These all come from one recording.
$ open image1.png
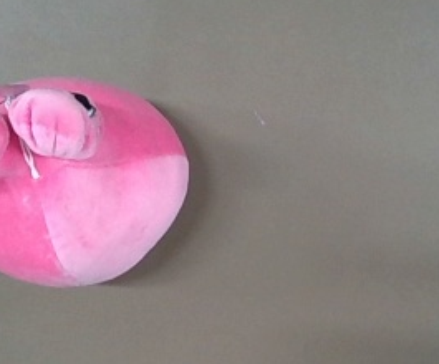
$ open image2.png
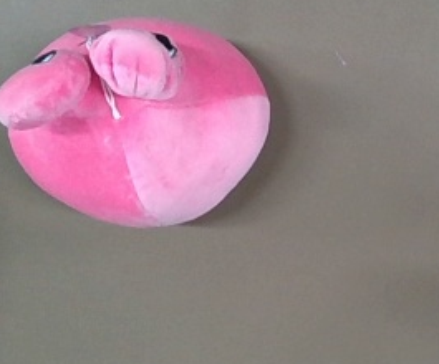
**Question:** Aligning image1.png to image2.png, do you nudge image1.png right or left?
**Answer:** right

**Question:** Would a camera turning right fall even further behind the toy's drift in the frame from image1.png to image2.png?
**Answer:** no

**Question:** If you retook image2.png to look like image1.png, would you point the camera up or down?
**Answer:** up

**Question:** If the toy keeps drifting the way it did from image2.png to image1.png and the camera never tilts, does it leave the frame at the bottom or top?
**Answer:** bottom

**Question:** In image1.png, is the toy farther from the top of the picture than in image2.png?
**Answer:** yes

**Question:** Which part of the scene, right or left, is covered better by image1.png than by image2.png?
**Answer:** right

